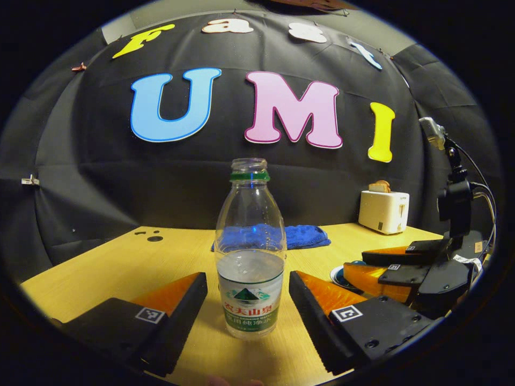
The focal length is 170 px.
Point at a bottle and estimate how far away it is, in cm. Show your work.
Location: (250, 244)
Opposite edges: (214, 249), (286, 249)
Size in pixels = 286 - 214 = 72 px
True size ~ 5.7 cm
Depth = focal length * true size / size in pixels = 170 * 5.7 / 72 = 13.5 cm
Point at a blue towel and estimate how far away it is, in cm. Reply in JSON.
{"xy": [307, 236], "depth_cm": 46.2}
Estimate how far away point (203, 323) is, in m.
0.169
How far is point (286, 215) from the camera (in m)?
0.587
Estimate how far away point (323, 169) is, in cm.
55.7
